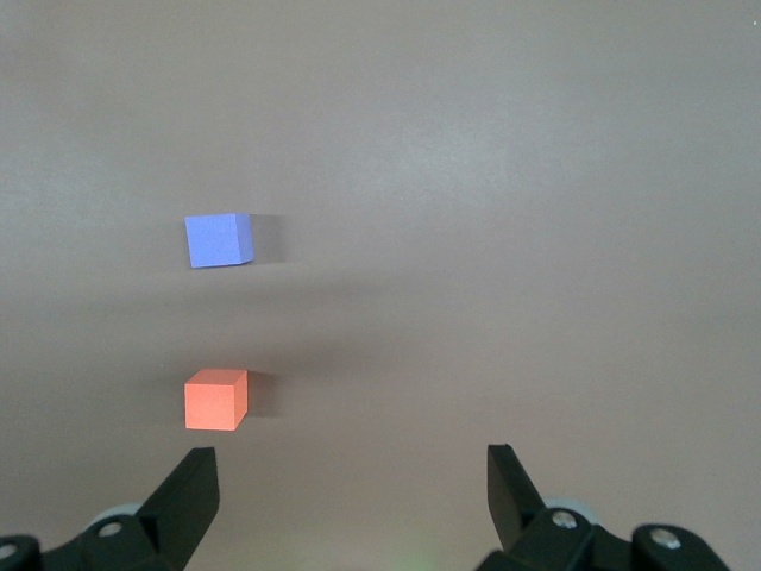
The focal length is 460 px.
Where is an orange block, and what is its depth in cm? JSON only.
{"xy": [215, 391], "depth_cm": 57.0}
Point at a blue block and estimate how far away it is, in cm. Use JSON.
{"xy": [220, 240], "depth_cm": 53.5}
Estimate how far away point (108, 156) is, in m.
0.58
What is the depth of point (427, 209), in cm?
59.2
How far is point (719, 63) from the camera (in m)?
0.56
